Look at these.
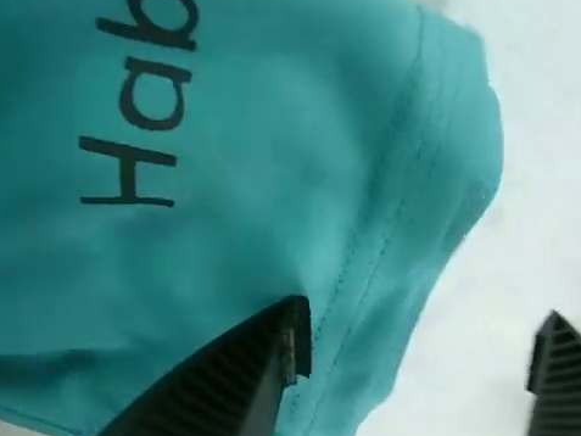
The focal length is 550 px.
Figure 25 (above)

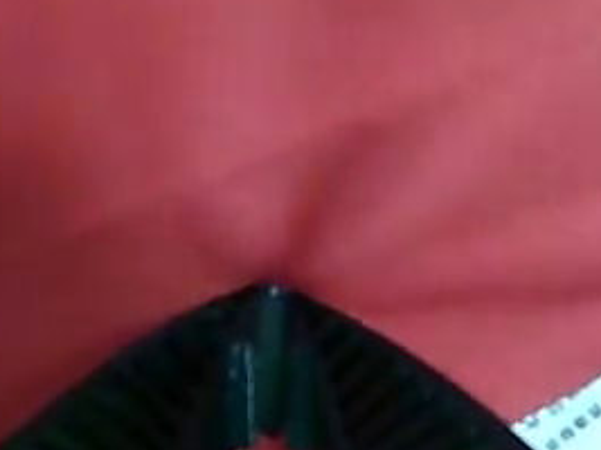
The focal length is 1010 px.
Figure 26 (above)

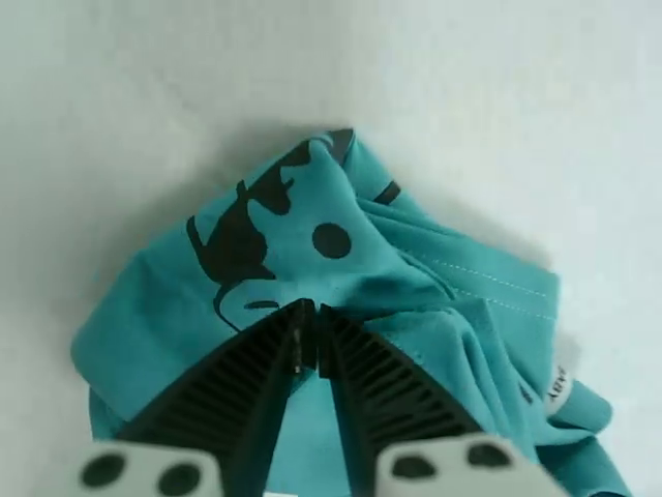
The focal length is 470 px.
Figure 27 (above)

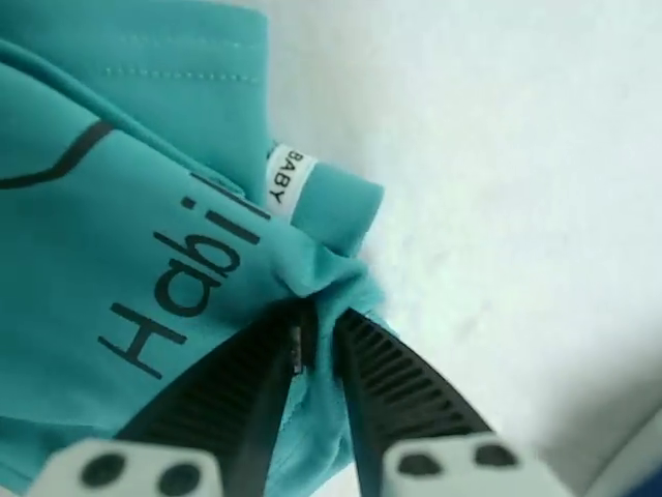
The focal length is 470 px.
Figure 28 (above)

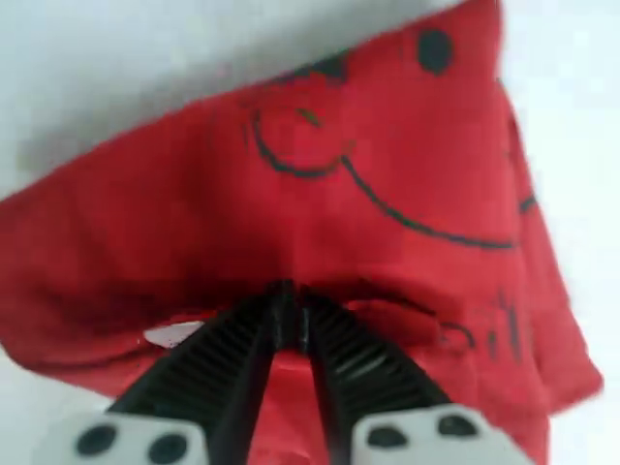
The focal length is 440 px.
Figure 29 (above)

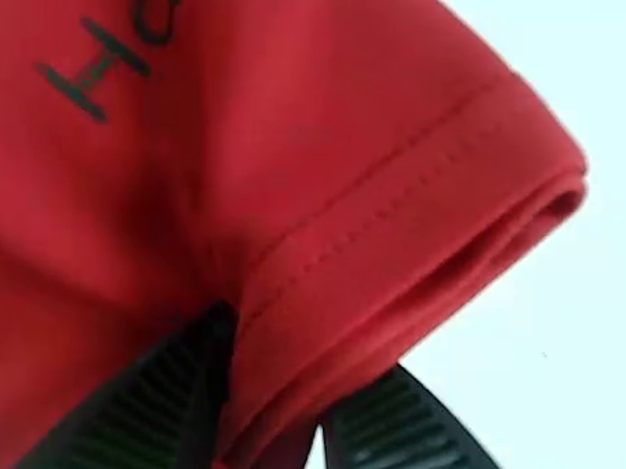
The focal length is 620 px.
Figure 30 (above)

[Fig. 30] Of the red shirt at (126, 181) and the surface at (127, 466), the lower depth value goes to the surface at (127, 466).
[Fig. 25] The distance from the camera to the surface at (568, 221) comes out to 136 mm.
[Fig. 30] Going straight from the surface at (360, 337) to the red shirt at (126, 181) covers 67 mm.
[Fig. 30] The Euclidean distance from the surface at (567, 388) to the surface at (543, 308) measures 38 mm.
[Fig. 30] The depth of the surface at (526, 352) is 257 mm.
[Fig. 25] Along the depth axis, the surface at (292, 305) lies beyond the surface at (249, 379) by 25 mm.
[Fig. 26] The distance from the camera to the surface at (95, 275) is 125 mm.
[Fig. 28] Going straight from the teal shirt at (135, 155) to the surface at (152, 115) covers 10 mm.
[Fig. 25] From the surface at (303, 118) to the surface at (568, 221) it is 73 mm.
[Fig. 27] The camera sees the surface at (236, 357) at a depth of 104 mm.
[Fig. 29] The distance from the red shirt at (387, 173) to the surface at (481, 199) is 30 mm.
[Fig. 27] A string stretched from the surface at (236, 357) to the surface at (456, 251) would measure 80 mm.
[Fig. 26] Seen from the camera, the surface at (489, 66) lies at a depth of 116 mm.
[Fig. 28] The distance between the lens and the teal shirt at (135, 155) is 103 mm.
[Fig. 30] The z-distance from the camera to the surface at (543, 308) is 259 mm.
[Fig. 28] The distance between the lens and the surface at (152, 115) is 105 mm.
